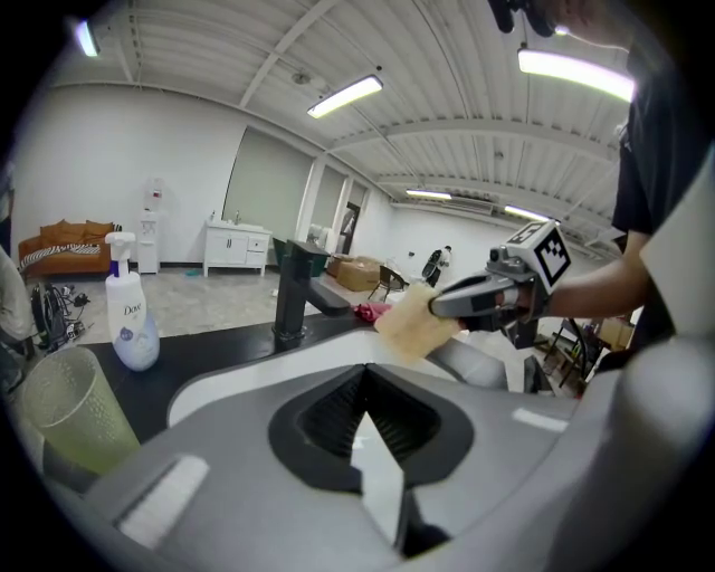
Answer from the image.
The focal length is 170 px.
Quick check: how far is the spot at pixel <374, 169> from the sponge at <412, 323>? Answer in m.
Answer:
~4.73m
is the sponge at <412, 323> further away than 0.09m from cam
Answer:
Yes
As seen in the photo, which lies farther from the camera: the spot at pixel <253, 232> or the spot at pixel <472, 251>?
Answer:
The spot at pixel <472, 251>
